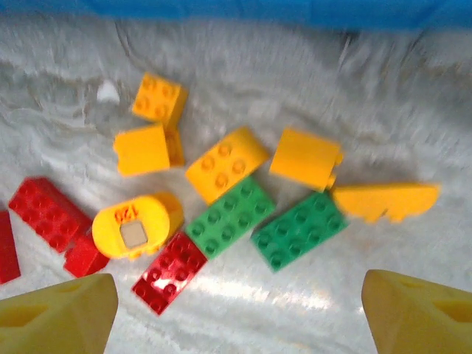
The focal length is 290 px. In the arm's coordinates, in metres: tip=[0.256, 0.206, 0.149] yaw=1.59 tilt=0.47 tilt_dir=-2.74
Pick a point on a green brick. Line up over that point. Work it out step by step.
Green brick: at (246, 204)
Where the gripper would land: (269, 225)
Gap right in the picture ≈ -0.016 m
Gap up in the picture ≈ 0.014 m
Picture right, in the arm's axes = (cos(yaw), sin(yaw)) = (cos(1.59), sin(1.59)) = (-0.019, 1.000)
Picture up, in the arm's axes = (-sin(yaw), cos(yaw)) = (-1.000, -0.019)
Move = gap right × picture right + gap up × picture up = -0.016 × (-0.019, 1.000) + 0.014 × (-1.000, -0.019) = (-0.014, -0.016) m
Target = tip + move = (0.256, 0.206) + (-0.014, -0.016) = (0.242, 0.190) m
Distance to move = √((-0.014)² + (-0.016)²) = 0.021 m
Lined up already (within 0.02 m)? 0.021 ≥ 0.02, so no
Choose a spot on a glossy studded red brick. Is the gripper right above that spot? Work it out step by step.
Glossy studded red brick: at (181, 259)
Where the gripper would land: (269, 225)
Gap right in the picture ≈ -0.067 m
Gap up in the picture ≈ -0.028 m
Picture right, in the arm's axes = (cos(yaw), sin(yaw)) = (cos(1.59), sin(1.59)) = (-0.019, 1.000)
Picture up, in the arm's axes = (-sin(yaw), cos(yaw)) = (-1.000, -0.019)
Move = gap right × picture right + gap up × picture up = -0.067 × (-0.019, 1.000) + (-0.028) × (-1.000, -0.019) = (0.029, -0.066) m
Target = tip + move = (0.256, 0.206) + (0.029, -0.066) = (0.285, 0.140) m
Distance to move = √(0.029² + (-0.066)²) = 0.072 m
Lined up (within 0.02 m)? 0.072 ≥ 0.02, so no
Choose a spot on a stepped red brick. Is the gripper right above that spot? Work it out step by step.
Stepped red brick: at (10, 272)
Where the gripper would land: (269, 225)
Gap right in the picture ≈ -0.234 m
Gap up in the picture ≈ -0.049 m
Picture right, in the arm's axes = (cos(yaw), sin(yaw)) = (cos(1.59), sin(1.59)) = (-0.019, 1.000)
Picture up, in the arm's axes = (-sin(yaw), cos(yaw)) = (-1.000, -0.019)
Move = gap right × picture right + gap up × picture up = -0.234 × (-0.019, 1.000) + (-0.049) × (-1.000, -0.019) = (0.053, -0.233) m
Target = tip + move = (0.256, 0.206) + (0.053, -0.233) = (0.309, -0.027) m
Distance to move = √(0.053² + (-0.233)²) = 0.239 m
Lined up (within 0.02 m)? 0.239 ≥ 0.02, so no
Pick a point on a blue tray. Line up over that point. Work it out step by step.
Blue tray: at (335, 14)
Where the gripper would land: (269, 225)
Gap right in the picture ≈ 0.046 m
Gap up in the picture ≈ 0.138 m
Picture right, in the arm's axes = (cos(yaw), sin(yaw)) = (cos(1.59), sin(1.59)) = (-0.019, 1.000)
Picture up, in the arm's axes = (-sin(yaw), cos(yaw)) = (-1.000, -0.019)
Move = gap right × picture right + gap up × picture up = 0.046 × (-0.019, 1.000) + 0.138 × (-1.000, -0.019) = (-0.139, 0.043) m
Target = tip + move = (0.256, 0.206) + (-0.139, 0.043) = (0.117, 0.249) m
Distance to move = √((-0.139)² + 0.043²) = 0.145 m
Lined up already (within 0.02 m)? 0.145 ≥ 0.02, so no
